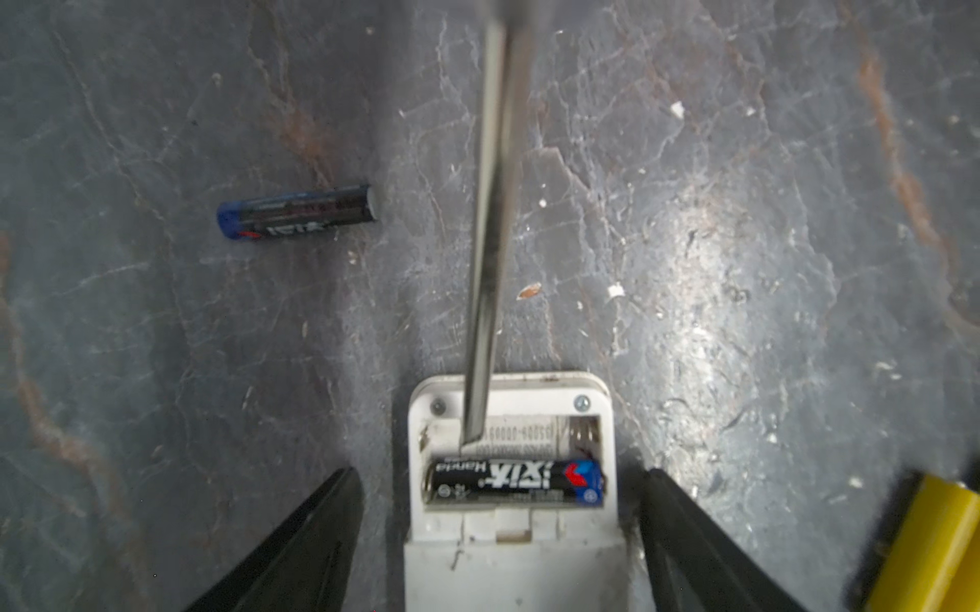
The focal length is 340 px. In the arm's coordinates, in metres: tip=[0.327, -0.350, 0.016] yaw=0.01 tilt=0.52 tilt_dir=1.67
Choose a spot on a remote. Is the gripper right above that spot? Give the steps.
Remote: pixel (509, 575)
Where the gripper would land: (493, 494)
Offset right in the picture ≈ 0.004 m
Offset up in the picture ≈ -0.013 m
Picture right, in the arm's axes = (cos(yaw), sin(yaw)) = (cos(0.01), sin(0.01)) = (1.000, 0.010)
Picture up, in the arm's axes = (-sin(yaw), cos(yaw)) = (-0.010, 1.000)
Move = offset right * picture right + offset up * picture up = 0.004 * (1.000, 0.010) + (-0.013) * (-0.010, 1.000) = (0.004, -0.013) m
Target = tip + move = (0.327, -0.350) + (0.004, -0.013) = (0.331, -0.363) m
Distance to move = sqrt(0.004^2 + (-0.013)^2) = 0.014 m
Lined up (within 0.02 m)? 0.014 < 0.02, so yes
